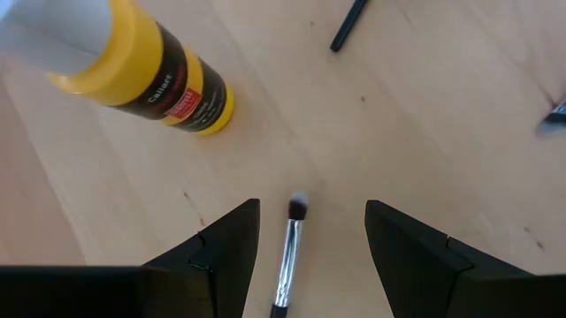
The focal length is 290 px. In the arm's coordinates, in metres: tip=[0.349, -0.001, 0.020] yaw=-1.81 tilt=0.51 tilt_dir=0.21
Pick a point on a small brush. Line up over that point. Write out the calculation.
Small brush: pixel (299, 198)
Going straight down, the gripper lands at: (320, 207)
Offset right in the image ≈ -0.010 m
Offset up in the image ≈ 0.005 m
Image right, in the arm's axes = (cos(yaw), sin(yaw)) = (cos(-1.81), sin(-1.81)) = (-0.237, -0.972)
Image up, in the arm's axes = (-sin(yaw), cos(yaw)) = (0.972, -0.237)
Move = offset right × image right + offset up × image up = -0.010 × (-0.237, -0.972) + 0.005 × (0.972, -0.237) = (0.007, 0.009) m
New position = tip + move = (0.349, -0.001) + (0.007, 0.009) = (0.356, 0.008) m
Distance to move = √(0.007² + 0.009²) = 0.011 m
Already lined up (within 0.02 m)? 0.011 < 0.02, so yes
